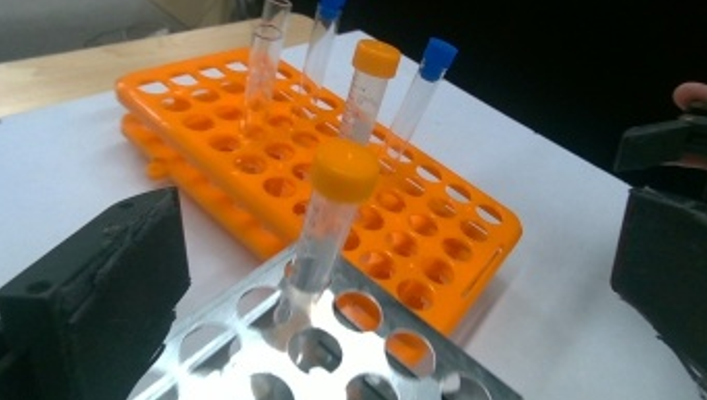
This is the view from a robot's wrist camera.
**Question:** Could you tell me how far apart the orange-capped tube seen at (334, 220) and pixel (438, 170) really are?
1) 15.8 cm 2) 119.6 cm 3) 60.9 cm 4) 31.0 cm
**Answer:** 1)

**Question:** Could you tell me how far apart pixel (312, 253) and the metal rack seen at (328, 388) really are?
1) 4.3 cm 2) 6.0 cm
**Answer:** 1)

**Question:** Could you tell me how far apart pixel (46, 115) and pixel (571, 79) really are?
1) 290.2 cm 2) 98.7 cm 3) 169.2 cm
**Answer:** 2)

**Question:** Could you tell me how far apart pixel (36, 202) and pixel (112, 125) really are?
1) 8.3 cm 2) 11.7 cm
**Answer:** 1)

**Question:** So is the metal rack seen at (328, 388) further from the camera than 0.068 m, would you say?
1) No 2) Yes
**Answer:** 2)

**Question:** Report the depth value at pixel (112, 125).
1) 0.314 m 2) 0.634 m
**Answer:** 1)

